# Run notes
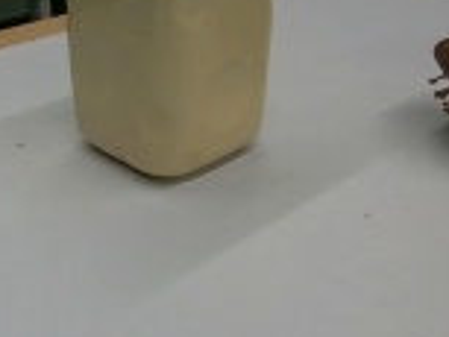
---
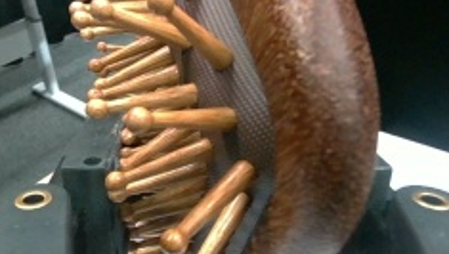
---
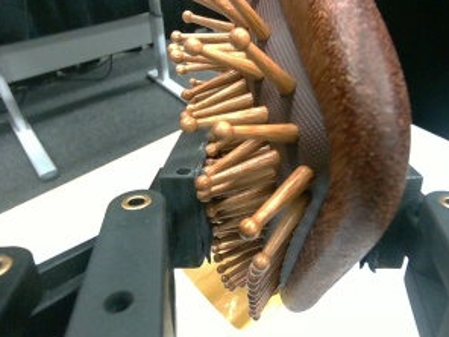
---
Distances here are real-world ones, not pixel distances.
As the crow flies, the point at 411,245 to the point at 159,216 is six centimetres.
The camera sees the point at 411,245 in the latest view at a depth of eight centimetres.
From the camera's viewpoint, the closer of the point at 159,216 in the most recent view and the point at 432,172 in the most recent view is the point at 159,216 in the most recent view.
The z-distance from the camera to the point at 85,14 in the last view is one hundred seventy-one centimetres.
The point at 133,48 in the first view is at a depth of twenty-eight centimetres.
